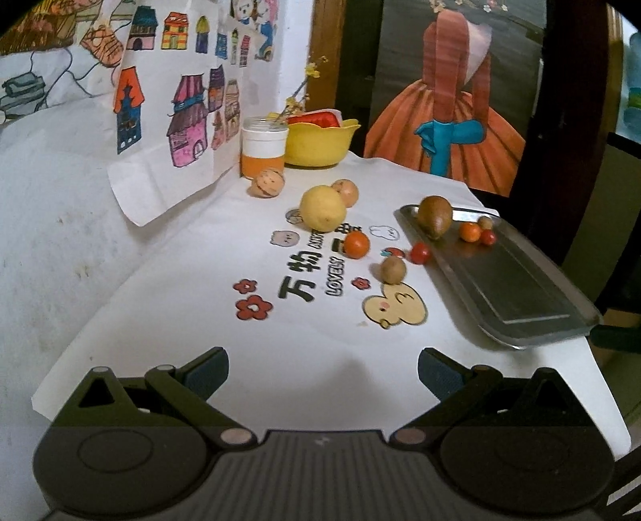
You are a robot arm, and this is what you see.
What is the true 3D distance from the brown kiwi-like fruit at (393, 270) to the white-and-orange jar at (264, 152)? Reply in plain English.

The distance of the brown kiwi-like fruit at (393, 270) from the white-and-orange jar at (264, 152) is about 33.0 cm.

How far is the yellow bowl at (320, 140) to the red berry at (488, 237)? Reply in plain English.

The straight-line distance between the yellow bowl at (320, 140) and the red berry at (488, 237) is 35.0 cm.

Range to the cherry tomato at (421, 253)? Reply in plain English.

In this image, the depth of the cherry tomato at (421, 253) is roughly 32.0 cm.

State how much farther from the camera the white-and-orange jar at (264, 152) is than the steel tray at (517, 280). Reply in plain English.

Seen from the camera, the white-and-orange jar at (264, 152) lies further off than the steel tray at (517, 280) by about 15.7 cm.

